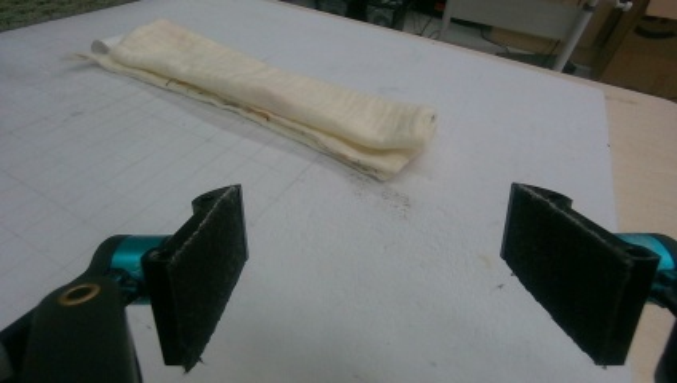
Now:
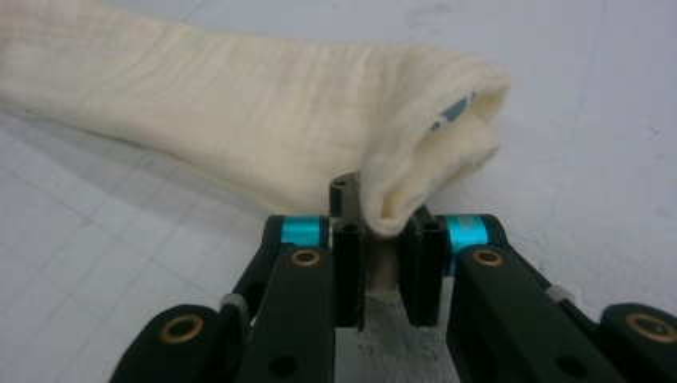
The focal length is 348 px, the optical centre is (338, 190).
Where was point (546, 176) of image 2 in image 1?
[436, 152]
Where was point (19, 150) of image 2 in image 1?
[157, 104]
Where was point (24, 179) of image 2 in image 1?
[165, 117]
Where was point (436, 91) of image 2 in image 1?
[395, 110]
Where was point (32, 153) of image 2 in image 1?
[167, 107]
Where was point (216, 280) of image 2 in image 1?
[288, 166]
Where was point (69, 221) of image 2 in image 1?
[199, 137]
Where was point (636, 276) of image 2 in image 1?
[463, 183]
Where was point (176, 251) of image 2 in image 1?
[265, 155]
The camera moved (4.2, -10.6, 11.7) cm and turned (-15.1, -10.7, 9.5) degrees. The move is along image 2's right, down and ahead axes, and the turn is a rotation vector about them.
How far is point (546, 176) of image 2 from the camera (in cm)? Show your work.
Same point in image 1: (436, 152)
Lens distortion: small
Corrected for the turn = (436, 152) rotated by (15.1, 10.7, -9.5) degrees = (505, 23)
Disparity in y = 23 - 176 = -153 px
Pixels from centre = 23 - 190 = -167 px
Depth = (focal length * move down - pixels from centre * move ahead) / disparity = (348 * (-10.6) - (-167) * 11.7) / (-153) = (-3688.8 - (-1953.9)) / (-153) = -1734.9 / (-153) = 11.3 cm
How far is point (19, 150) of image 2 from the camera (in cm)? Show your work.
Same point in image 1: (157, 104)
Lens distortion: small
Corrected for the turn = (157, 104) rotated by (15.1, 10.7, -9.5) degrees = (202, 37)
Disparity in x = 202 - 19 = 183 px
Pixels from centre = 202 - 338 = -136 px
Depth = (focal length * move right - pixels from centre * move ahead) / disparity = (348 * 4.2 - (-136) * 11.7) / 183 = (1461.6 - (-1591.2)) / 183 = 3052.8 / 183 = 16.7 cm
